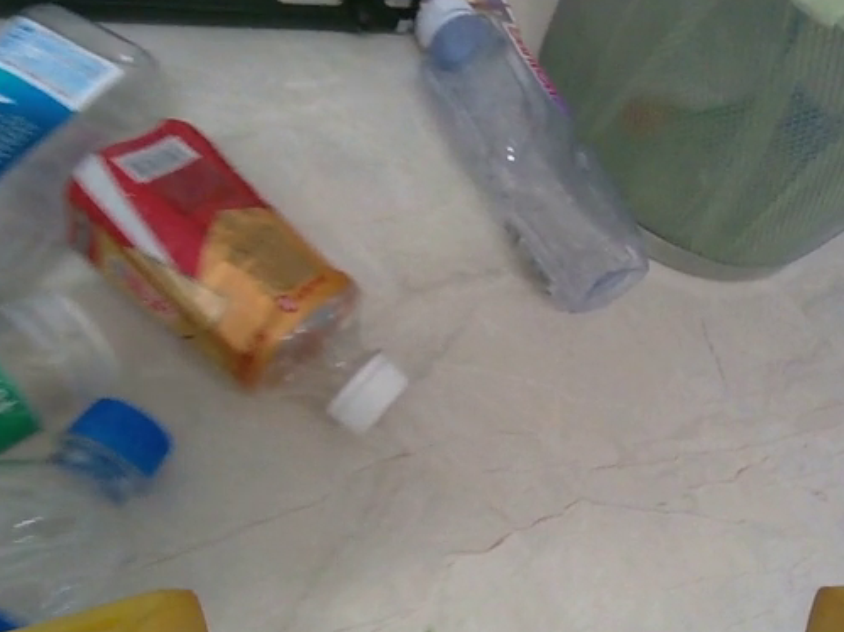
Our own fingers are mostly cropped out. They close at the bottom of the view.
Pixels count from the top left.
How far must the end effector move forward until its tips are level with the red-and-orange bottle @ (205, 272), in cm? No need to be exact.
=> 15 cm
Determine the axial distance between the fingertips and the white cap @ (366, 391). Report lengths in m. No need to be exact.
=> 0.15 m
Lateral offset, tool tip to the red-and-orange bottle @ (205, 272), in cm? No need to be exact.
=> left by 10 cm
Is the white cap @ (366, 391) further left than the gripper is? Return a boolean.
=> true
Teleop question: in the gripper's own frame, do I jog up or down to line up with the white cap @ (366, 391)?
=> down
